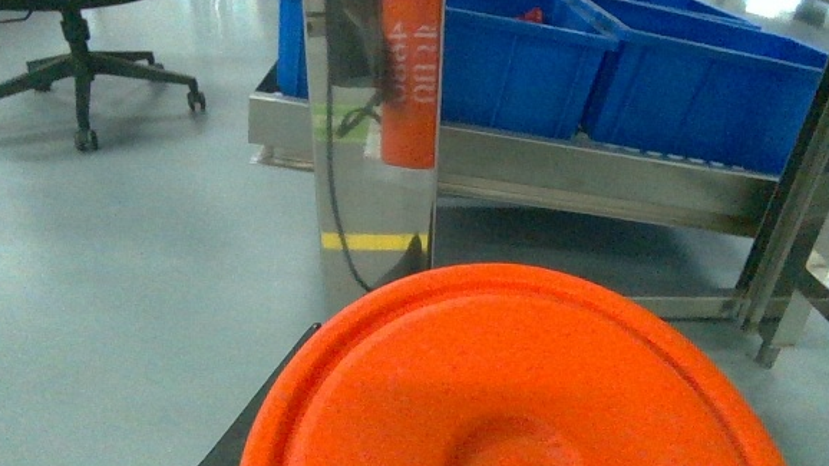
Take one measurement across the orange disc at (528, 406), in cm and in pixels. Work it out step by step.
Real size ≈ 6.3 cm
Edge pixels: (261, 406), (749, 406)
Size in pixels = 749 - 261 = 488 px
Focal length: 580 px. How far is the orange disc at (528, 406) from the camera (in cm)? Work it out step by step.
Distance from the camera = focal length · real size / size in pixels = 580 · 6.3 / 488 = 7.5 cm
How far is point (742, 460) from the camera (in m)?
0.069
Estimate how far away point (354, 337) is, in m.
0.075
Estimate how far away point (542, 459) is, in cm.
7.5
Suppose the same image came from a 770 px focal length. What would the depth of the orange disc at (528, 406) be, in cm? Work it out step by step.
Distance from the camera = focal length · real size / size in pixels = 770 · 6.3 / 488 = 9.9 cm
